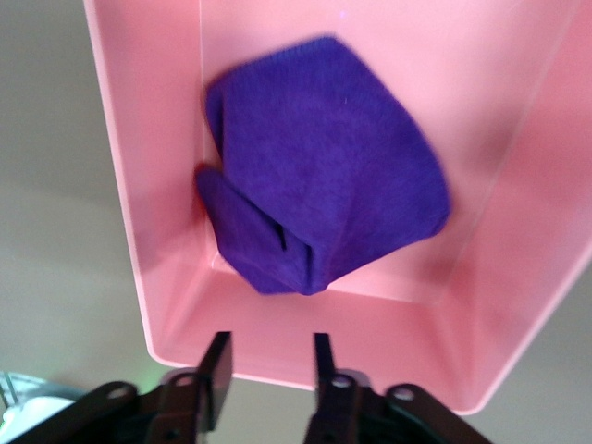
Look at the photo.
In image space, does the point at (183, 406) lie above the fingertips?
no
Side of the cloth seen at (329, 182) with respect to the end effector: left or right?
right
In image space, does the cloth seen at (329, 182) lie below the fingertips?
no
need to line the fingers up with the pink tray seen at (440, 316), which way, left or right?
right
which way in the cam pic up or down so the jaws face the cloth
up
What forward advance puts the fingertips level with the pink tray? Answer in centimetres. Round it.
roughly 16 cm
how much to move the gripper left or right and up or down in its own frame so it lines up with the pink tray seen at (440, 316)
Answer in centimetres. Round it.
right by 14 cm; down by 5 cm
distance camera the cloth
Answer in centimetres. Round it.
roughly 24 cm
